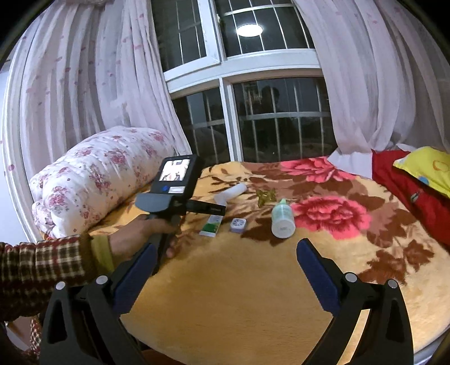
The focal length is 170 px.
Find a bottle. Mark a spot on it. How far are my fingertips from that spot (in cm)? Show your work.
Where the fingertips would meet: pixel (228, 242), depth ≈ 12.9 cm
Bottle: pixel (283, 219), depth ≈ 30.3 cm
Forward = object depth - fingertip depth = 30.3 - 12.9 = 17.4 cm
Right of the fingertips ≈ 10.1 cm
Down from the fingertips ≈ 0.8 cm
Distance = sqrt(forward^2 + right^2 + down^2) = sqrt(17.4^2 + 10.1^2 + 0.8^2) = 20.1 cm
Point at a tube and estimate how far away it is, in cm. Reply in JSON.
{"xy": [211, 226], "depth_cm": 37.5}
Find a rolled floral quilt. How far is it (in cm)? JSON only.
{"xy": [93, 179], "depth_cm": 40.3}
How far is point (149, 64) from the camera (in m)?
0.569
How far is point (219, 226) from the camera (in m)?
0.386
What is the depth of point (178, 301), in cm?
18.6
